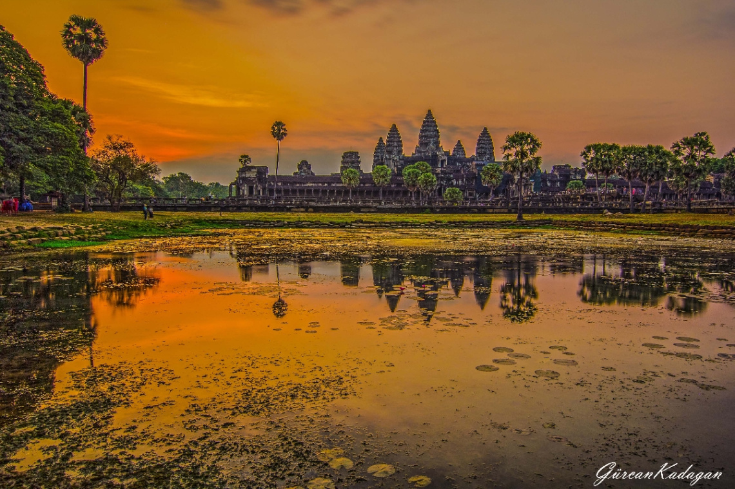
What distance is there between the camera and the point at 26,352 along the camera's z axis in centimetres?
623

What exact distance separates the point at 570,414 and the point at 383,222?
121 ft

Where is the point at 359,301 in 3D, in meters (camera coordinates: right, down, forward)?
(-0.15, 1.05, 9.53)

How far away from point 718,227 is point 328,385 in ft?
101

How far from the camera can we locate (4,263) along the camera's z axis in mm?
14469

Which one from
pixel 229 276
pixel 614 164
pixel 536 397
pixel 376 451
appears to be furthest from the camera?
pixel 614 164

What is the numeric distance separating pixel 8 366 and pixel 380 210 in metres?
57.1

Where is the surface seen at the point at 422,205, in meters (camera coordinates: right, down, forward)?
(6.98, -4.90, 66.00)

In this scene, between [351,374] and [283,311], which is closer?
[351,374]

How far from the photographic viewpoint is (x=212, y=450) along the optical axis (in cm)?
392

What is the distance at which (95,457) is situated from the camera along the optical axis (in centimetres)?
379

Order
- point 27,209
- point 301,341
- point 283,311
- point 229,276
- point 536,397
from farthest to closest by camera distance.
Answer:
point 27,209
point 229,276
point 283,311
point 301,341
point 536,397

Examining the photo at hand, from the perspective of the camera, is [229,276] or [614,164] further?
[614,164]

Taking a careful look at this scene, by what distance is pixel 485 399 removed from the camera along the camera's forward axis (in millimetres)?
4879

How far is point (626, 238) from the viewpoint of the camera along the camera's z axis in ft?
88.1

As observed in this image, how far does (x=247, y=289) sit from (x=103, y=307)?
9.08 ft

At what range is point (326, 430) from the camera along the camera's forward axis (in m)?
4.25

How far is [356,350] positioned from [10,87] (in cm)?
2919

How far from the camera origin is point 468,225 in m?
42.2

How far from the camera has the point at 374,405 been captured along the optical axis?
474 cm

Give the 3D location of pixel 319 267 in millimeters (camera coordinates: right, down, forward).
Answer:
(-1325, 640, 14391)

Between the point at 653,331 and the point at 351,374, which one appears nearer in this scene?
the point at 351,374

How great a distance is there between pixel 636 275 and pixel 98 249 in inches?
681
